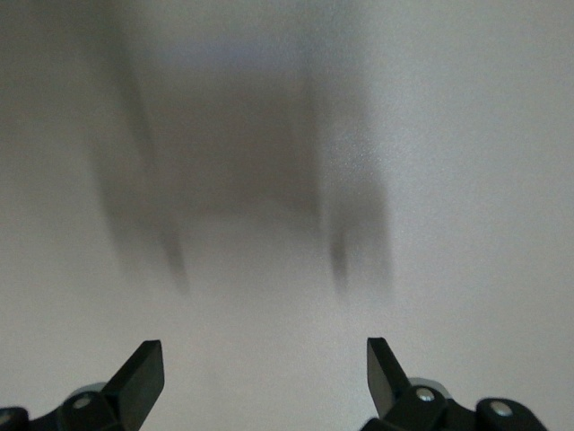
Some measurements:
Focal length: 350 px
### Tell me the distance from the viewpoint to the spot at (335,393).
22.2 centimetres

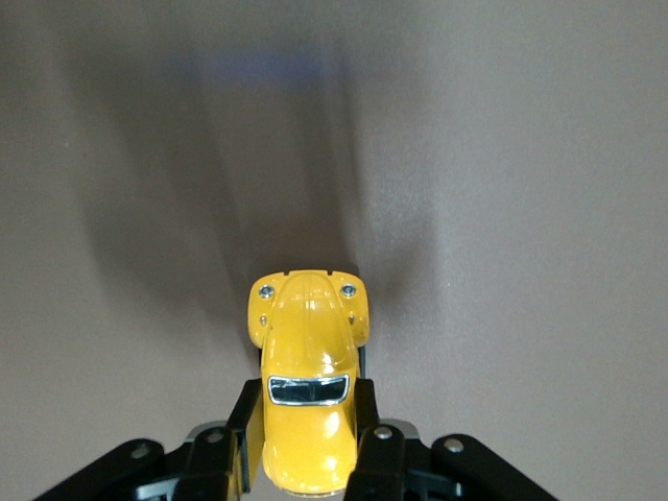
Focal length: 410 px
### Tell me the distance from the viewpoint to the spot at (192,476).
9.3 centimetres

